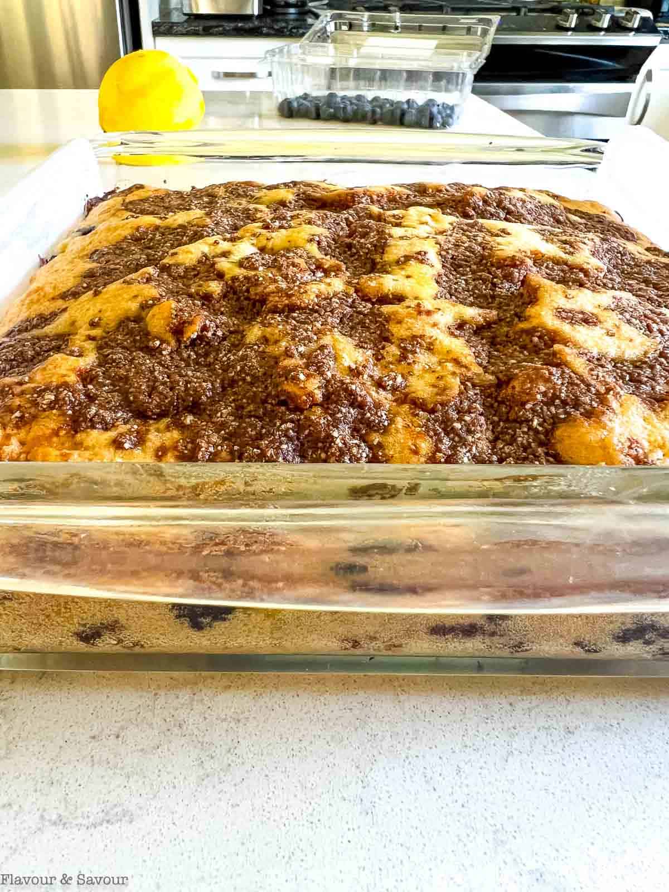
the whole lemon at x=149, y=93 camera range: 70.7 cm
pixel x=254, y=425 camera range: 47.3 cm
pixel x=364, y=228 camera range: 55.9 cm
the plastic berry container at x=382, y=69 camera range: 83.8 cm
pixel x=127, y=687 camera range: 44.7 cm
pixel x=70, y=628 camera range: 44.0 cm
